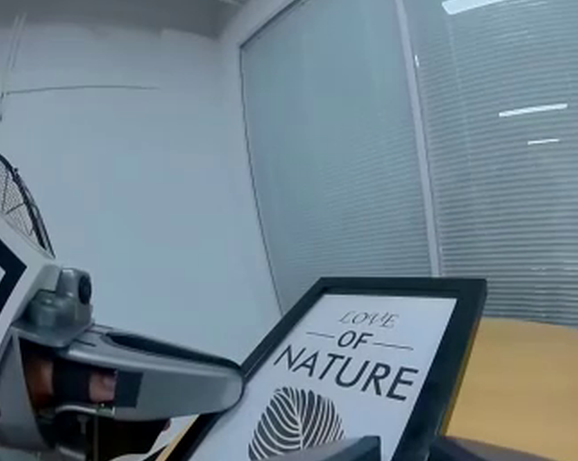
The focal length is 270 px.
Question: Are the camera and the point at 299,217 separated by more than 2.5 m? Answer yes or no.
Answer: No.

